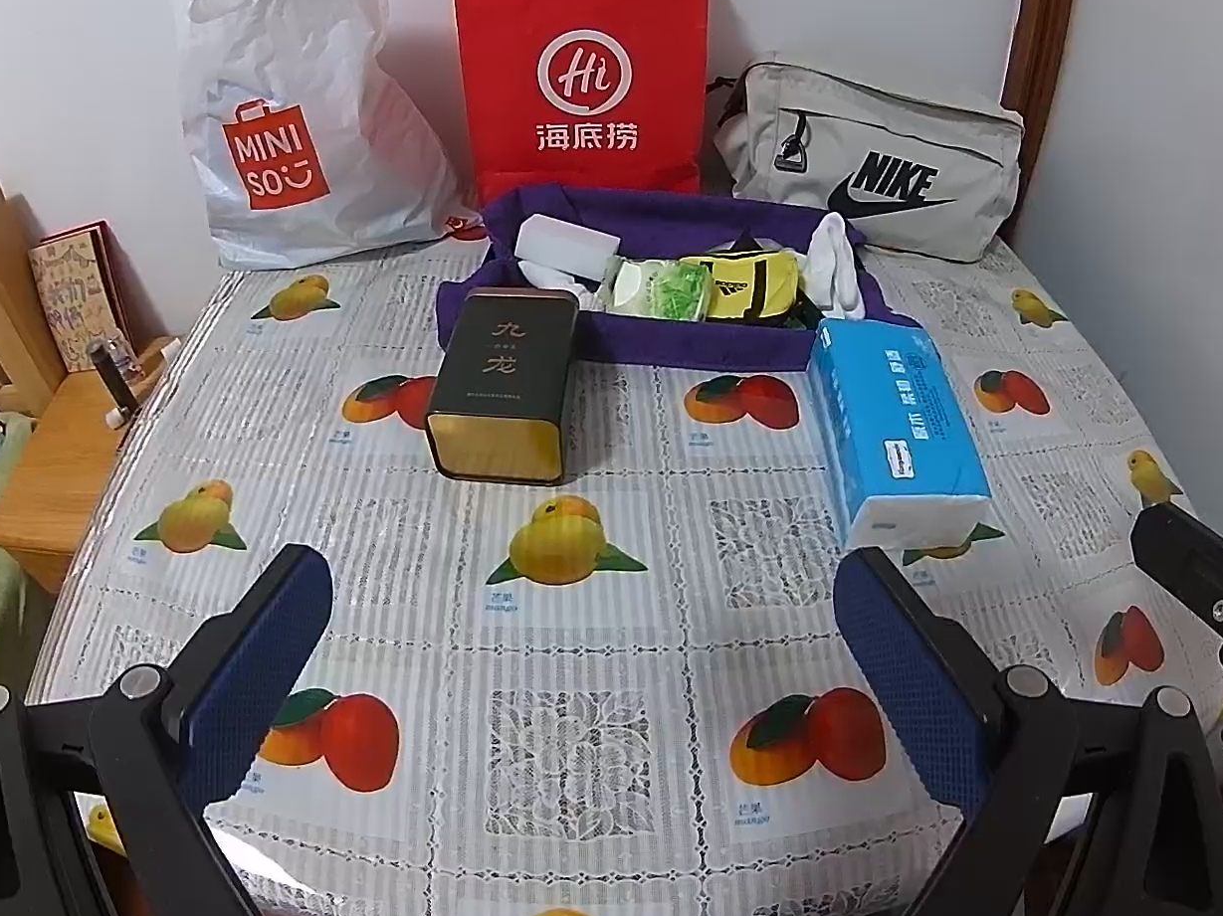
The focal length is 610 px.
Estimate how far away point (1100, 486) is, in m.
0.356
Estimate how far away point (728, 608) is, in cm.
31.2
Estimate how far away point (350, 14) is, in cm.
40.4
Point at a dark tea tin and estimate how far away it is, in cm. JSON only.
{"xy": [507, 384], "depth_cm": 35.2}
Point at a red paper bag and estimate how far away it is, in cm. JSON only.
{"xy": [584, 76], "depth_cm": 51.4}
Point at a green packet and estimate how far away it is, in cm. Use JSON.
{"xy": [661, 289], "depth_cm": 45.9}
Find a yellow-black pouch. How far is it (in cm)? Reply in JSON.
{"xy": [753, 284], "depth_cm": 47.5}
